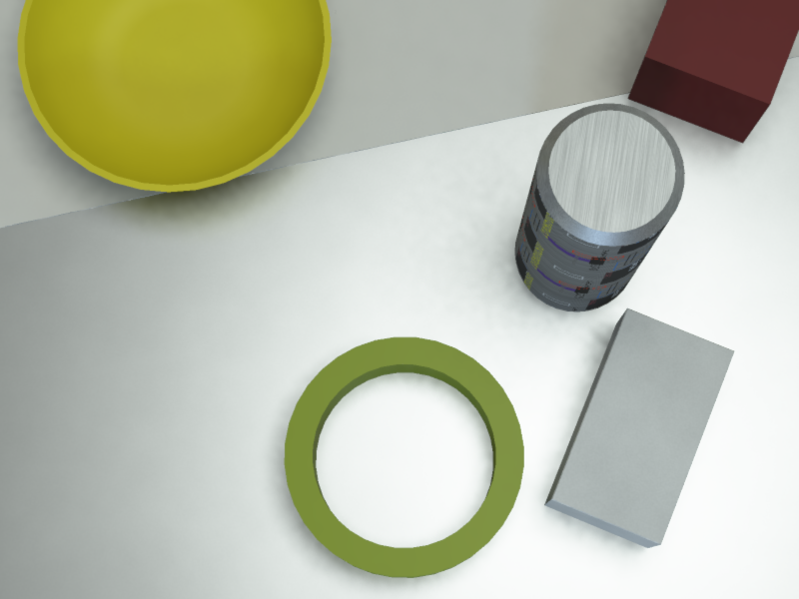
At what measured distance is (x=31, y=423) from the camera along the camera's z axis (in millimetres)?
676

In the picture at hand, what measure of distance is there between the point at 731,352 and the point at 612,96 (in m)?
0.134

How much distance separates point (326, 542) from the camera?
64.1 cm

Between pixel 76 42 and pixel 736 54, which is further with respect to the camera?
pixel 76 42

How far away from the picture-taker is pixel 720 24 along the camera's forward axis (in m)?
0.649

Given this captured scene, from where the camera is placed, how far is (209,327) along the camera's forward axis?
68.3 centimetres

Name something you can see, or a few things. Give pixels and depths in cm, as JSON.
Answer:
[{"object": "block", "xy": [639, 428], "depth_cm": 63.6}]

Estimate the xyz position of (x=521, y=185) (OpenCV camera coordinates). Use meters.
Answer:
(0.054, -0.051, 0.694)

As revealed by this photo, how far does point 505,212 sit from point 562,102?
57mm

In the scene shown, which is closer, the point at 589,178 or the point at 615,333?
the point at 589,178

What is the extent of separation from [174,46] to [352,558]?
0.243 m

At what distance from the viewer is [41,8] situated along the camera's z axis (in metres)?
0.682

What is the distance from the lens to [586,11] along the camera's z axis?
709 mm

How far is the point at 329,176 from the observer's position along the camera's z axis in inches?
27.40

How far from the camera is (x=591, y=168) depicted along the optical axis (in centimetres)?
55.7

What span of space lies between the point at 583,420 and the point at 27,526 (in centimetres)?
24.0

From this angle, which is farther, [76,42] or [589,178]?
[76,42]

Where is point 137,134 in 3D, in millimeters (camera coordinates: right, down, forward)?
(-116, -73, 694)
